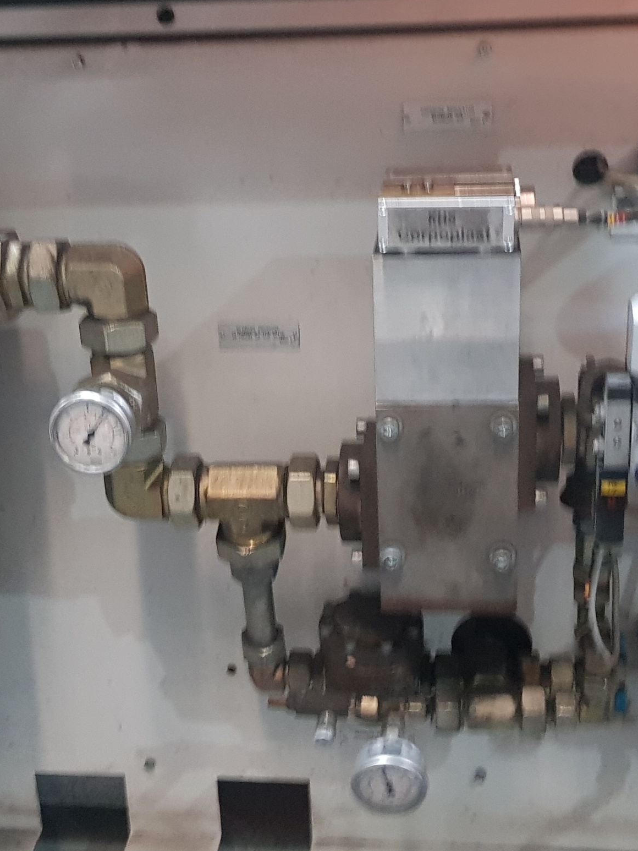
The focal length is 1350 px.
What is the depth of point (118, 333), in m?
1.111
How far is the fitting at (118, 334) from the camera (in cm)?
112.4
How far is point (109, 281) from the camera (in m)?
1.142
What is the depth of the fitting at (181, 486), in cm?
101.8
